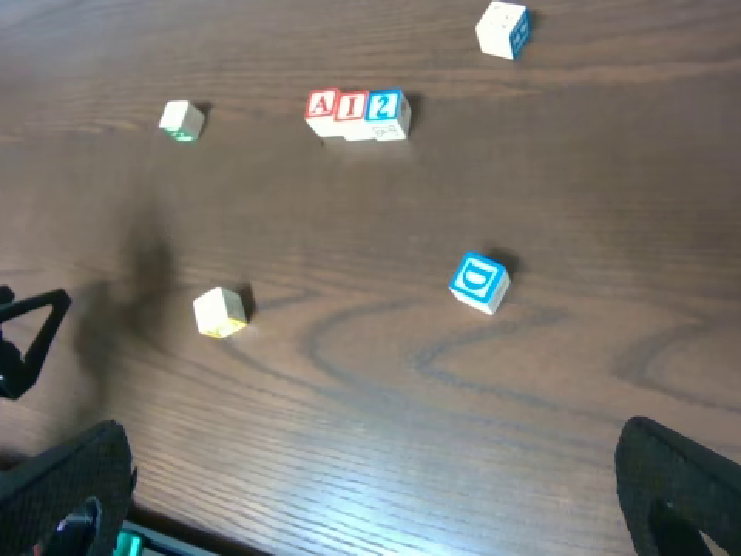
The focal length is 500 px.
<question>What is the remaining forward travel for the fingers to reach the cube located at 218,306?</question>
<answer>Around 29.9 cm forward.</answer>
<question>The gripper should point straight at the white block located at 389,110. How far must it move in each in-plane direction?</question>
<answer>1.7 cm right and 2.4 cm up.</answer>
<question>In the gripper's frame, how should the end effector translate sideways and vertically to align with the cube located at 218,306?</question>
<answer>You'd move 12.6 cm left and 12.6 cm down.</answer>
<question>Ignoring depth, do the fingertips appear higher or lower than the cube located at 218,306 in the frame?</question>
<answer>The fingertips are lower in the frame.</answer>
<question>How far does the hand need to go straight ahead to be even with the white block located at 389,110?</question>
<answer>35.9 cm or so.</answer>
